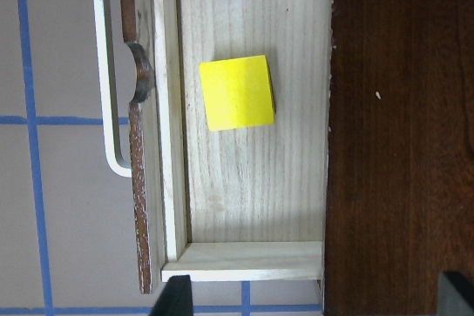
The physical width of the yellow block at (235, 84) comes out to 4.9 cm.
